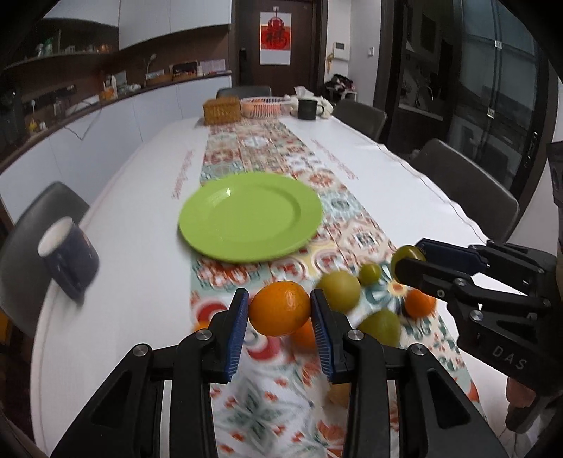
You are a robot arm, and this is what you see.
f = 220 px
Which has the larger distance to the camera, the point at [224, 188] or the point at [308, 65]?
1: the point at [308, 65]
2: the point at [224, 188]
=> 1: the point at [308, 65]
Kindly provide the distance between the point at [236, 254] and the point at [300, 249].
1: 8.6 cm
2: 4.0 cm
3: 0.9 cm
4: 1.9 cm
=> 1: 8.6 cm
Is the point at [443, 240] nearer the camera than the point at [236, 254], or is it the reverse?
1: the point at [236, 254]
2: the point at [443, 240]
=> 1: the point at [236, 254]
Tell me how far into the scene the point at [300, 249] sits, measured from the camera.
1: 28.8 cm
2: 52.0 cm
=> 1: 28.8 cm
So how far away from us is the point at [329, 316] in this picture?
1: 9.8 cm
2: 20.1 cm
=> 1: 9.8 cm
How far off is the point at [313, 398] from whoever took this picture?
1: 15.5 cm
2: 27.6 cm
=> 1: 15.5 cm
